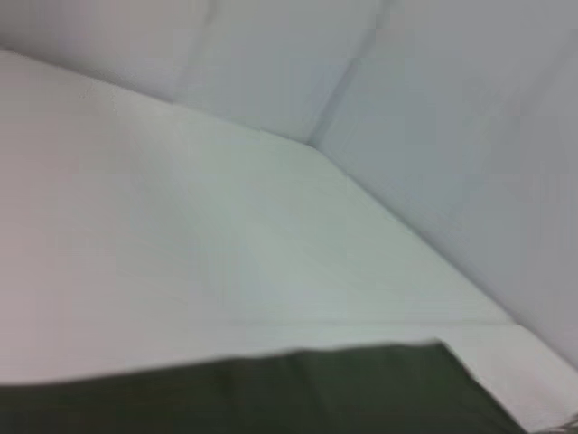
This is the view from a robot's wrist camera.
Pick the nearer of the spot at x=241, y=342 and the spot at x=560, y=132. spot at x=241, y=342
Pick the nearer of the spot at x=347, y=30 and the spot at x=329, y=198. spot at x=329, y=198
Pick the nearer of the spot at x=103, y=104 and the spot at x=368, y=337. spot at x=368, y=337
